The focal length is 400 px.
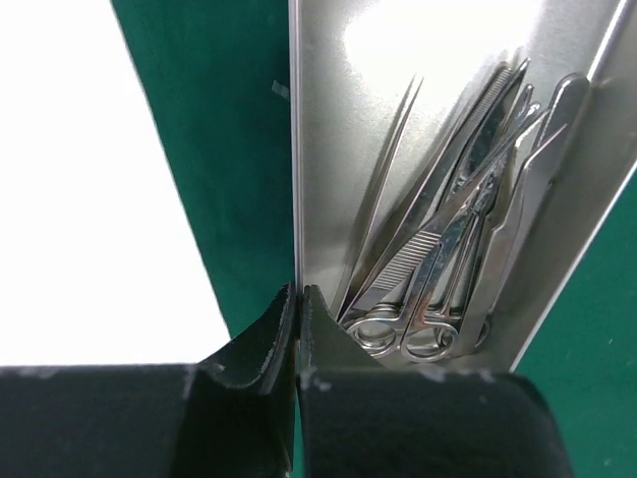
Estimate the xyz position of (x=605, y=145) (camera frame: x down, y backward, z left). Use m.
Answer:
(-0.033, -0.141, -0.102)

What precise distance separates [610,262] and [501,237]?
0.178ft

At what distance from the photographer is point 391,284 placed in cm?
17.0

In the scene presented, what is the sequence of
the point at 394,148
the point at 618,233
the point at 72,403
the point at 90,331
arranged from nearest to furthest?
the point at 72,403 → the point at 394,148 → the point at 618,233 → the point at 90,331

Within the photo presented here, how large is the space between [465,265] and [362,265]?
0.04m

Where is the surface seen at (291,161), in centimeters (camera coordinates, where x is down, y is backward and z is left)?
(-2.8, -14.2, 1.0)

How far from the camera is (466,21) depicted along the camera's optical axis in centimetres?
12.1

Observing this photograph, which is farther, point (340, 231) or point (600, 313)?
point (600, 313)

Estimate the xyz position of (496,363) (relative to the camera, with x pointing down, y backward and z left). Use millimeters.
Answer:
(60, -191, -86)

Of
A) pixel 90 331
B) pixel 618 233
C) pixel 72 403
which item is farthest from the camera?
pixel 90 331

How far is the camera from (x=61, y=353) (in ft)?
0.64

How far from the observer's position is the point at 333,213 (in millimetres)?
154

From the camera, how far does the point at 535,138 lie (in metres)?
0.14

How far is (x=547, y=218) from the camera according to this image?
16.0cm

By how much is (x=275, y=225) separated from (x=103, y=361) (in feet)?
0.39

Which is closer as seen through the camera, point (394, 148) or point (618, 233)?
point (394, 148)

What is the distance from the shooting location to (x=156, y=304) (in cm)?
17.9

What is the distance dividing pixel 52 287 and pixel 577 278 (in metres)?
0.23

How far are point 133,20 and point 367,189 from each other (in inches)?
3.62

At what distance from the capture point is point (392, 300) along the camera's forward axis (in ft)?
0.58

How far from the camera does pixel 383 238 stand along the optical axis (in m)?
0.16

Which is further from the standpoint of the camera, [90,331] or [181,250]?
[90,331]

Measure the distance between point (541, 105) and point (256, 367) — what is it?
128mm
